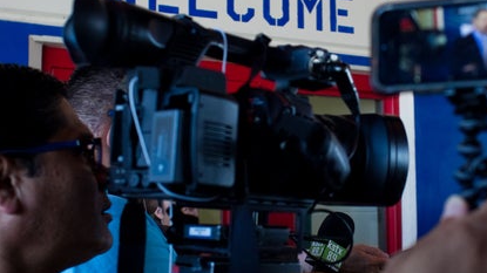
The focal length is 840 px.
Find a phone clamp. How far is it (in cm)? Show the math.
Position in the image: (472, 147)
Edge pixels: (468, 88), (479, 204)
Size in pixels = sqrt((479 - 468)^2 + (204 - 88)^2) = 117 px
Real size: about 9.7 cm
Depth = focal length * real size / size in pixels = 840 * 9.7 / 117 = 69.6 cm
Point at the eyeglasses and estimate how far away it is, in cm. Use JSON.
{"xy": [66, 145], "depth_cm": 99.3}
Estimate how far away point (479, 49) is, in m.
0.70
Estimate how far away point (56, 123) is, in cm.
100.5
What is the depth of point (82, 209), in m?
1.00
